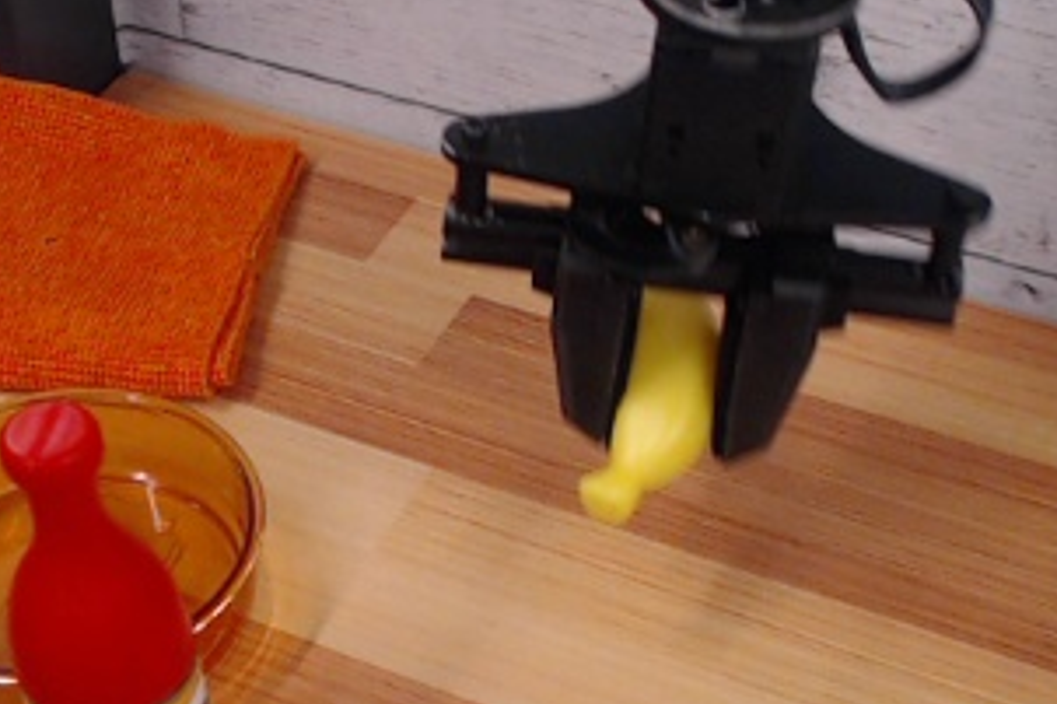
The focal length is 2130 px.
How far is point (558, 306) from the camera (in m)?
0.416
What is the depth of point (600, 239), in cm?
40.8
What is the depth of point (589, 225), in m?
0.410
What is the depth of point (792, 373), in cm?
41.6
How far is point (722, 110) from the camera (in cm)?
37.9
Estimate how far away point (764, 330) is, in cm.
41.0
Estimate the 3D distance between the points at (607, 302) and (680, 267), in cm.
1.6
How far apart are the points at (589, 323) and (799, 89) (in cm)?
6.6
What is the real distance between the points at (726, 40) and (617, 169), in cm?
4.7
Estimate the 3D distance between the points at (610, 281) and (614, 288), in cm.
0.2
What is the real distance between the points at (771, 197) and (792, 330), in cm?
3.0
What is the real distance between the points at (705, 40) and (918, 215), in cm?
6.2
